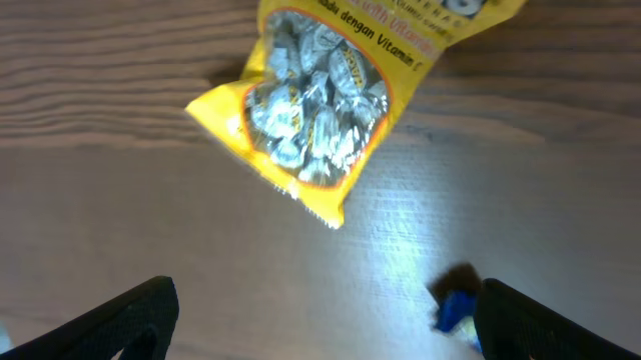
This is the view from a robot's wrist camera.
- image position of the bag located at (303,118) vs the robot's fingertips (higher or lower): higher
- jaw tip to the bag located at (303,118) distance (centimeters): 9.6
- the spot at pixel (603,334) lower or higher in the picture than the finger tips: lower
